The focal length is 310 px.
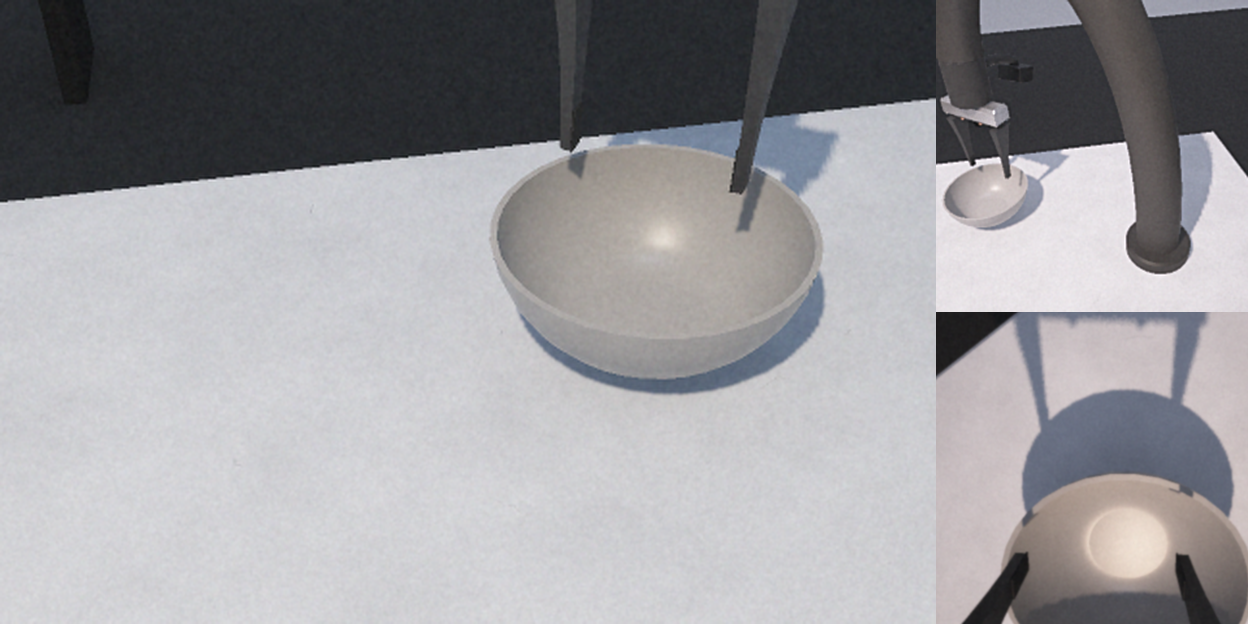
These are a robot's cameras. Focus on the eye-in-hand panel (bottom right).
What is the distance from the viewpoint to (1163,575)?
0.208 meters

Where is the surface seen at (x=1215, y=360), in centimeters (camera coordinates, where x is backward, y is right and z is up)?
(-16.4, 7.0, 6.1)

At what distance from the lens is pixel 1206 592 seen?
7.35 inches

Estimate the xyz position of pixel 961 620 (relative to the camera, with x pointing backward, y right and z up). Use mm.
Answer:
(-251, -99, -116)

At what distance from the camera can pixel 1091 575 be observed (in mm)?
216

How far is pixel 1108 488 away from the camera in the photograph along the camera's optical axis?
7.26 inches

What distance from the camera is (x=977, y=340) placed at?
1097 mm

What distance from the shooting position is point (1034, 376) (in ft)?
0.599

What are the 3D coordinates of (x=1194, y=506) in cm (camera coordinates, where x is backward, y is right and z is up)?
(-16.8, 5.8, -2.2)

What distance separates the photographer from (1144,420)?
181mm

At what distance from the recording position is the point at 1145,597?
211 mm

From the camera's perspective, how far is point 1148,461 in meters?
0.189
